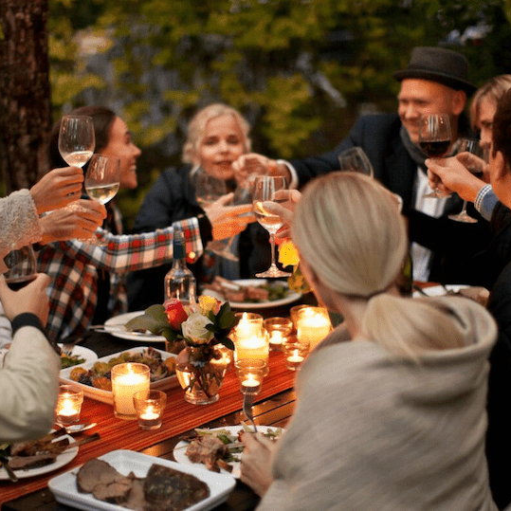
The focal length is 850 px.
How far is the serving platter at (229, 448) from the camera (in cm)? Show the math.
Edges: (173, 454), (283, 429)
True size ≈ 28.8 cm
Size in the image = √((283 - 173)² + (454 - 429)²) = 113 px
Distance = focal length × true size / size in the image = 850 × 28.8 / 113 = 216.6 cm
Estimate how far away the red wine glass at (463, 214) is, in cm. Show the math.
Edges: (467, 138), (459, 222)
True size ≈ 32.3 cm
Size in the image = √((467 - 459)² + (222 - 138)²) = 84 px
Distance = focal length × true size / size in the image = 850 × 32.3 / 84 = 326.8 cm
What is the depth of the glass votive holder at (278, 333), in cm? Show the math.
Edges: (278, 316), (278, 350)
True size ≈ 12.0 cm
Size in the image = 350 - 316 = 34 px
Distance = focal length × true size / size in the image = 850 × 12.0 / 34 = 300.0 cm
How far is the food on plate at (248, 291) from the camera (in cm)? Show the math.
Edges: (208, 287), (288, 293)
True size ≈ 35.3 cm
Size in the image = √((288 - 208)² + (293 - 287)²) = 80 px
Distance = focal length × true size / size in the image = 850 × 35.3 / 80 = 375.1 cm
